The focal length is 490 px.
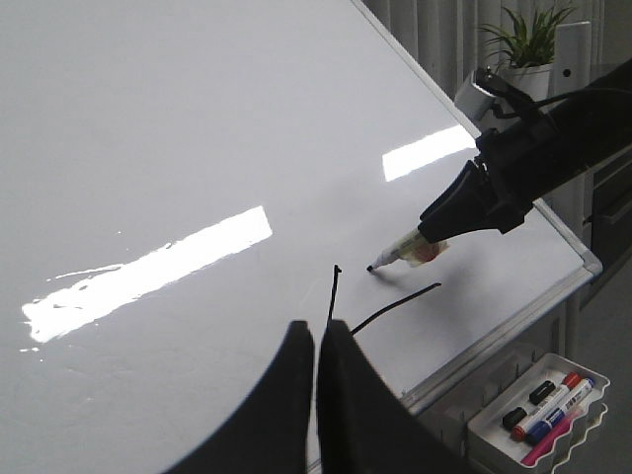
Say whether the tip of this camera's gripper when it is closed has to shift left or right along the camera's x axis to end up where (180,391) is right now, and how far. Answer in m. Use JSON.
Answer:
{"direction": "left", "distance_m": 0.103}

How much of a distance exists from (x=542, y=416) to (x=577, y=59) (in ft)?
1.392

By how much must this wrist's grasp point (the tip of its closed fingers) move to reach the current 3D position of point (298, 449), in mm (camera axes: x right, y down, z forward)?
(-2, -2, -52)

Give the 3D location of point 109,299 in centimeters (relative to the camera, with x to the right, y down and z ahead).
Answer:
(-16.6, 6.6, 39.3)

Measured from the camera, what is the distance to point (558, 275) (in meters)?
0.588

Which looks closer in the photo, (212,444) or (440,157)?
(212,444)

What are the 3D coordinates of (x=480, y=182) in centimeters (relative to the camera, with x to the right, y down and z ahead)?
(13.5, -2.9, 40.4)

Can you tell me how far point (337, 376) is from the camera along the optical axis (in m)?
0.086

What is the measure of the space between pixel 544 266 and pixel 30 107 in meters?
0.582

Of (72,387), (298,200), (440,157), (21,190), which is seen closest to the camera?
(72,387)

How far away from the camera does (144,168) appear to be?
18.60 inches

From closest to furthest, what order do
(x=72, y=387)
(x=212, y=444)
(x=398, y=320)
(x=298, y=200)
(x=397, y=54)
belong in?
(x=212, y=444)
(x=72, y=387)
(x=398, y=320)
(x=298, y=200)
(x=397, y=54)

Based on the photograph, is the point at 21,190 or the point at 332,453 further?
the point at 21,190

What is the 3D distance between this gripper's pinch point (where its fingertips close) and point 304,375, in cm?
3.1

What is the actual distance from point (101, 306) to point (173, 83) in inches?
10.70

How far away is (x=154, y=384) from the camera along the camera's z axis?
370 millimetres

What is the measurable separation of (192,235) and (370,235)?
7.44 inches

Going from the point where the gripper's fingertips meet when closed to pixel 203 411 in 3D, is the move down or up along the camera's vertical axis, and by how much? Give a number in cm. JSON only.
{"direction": "down", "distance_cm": 11.4}

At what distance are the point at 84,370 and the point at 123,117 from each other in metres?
0.256

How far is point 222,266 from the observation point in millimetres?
444

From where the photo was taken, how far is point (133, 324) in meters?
0.389

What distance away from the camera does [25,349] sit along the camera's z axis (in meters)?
0.354

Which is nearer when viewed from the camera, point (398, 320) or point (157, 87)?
point (398, 320)

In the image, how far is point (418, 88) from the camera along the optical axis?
2.338ft

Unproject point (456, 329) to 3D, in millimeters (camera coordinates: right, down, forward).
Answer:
(142, 113, 495)

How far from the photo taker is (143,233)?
435mm

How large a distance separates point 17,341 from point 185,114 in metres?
0.276
